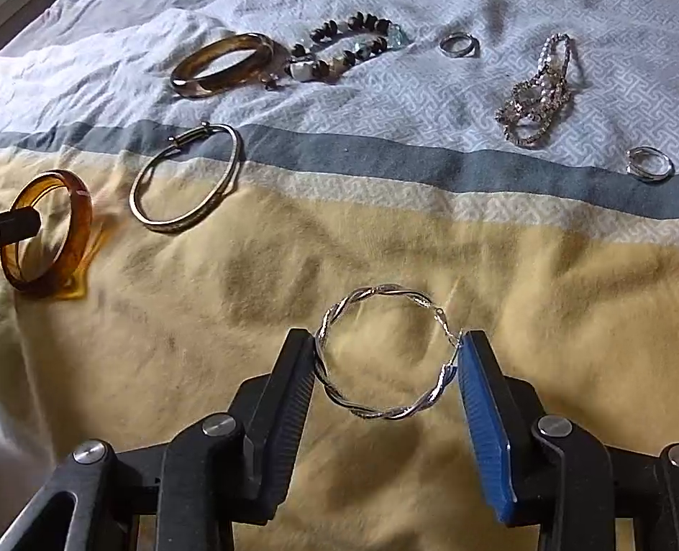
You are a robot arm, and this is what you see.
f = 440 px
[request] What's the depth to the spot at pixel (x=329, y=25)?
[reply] Around 25.6 centimeters
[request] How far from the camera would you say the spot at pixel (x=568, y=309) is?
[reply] Around 13.0 centimeters
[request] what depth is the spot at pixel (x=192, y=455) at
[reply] Around 6.9 centimeters
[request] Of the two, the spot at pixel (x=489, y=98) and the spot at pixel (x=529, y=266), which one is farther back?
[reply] The spot at pixel (x=489, y=98)
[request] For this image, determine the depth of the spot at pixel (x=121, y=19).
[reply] Around 46.4 centimeters
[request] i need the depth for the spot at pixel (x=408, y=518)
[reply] Around 11.3 centimeters
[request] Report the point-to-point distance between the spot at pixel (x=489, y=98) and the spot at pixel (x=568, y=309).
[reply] Around 11.5 centimeters
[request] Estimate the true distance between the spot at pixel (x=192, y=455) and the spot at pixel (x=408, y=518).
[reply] Around 7.4 centimeters
